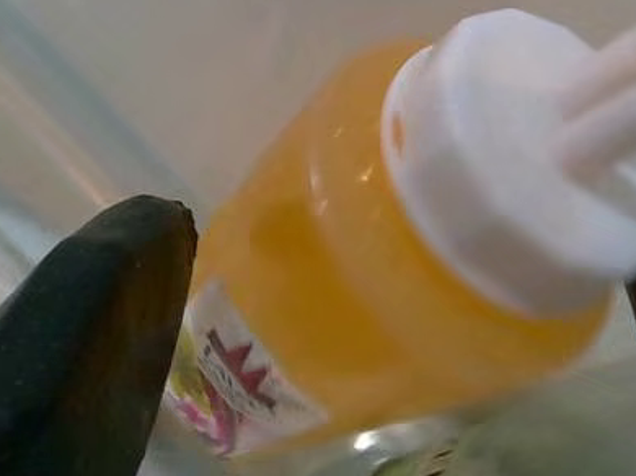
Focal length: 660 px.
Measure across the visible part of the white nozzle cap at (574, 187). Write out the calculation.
Real size ≈ 3.3 cm
Opposite edges: (554, 25), (589, 303)
Size in pixels = √((589 - 554)² + (303 - 25)²) = 280 px
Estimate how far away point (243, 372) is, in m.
0.124
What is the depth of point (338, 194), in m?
0.080
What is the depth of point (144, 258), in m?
0.078
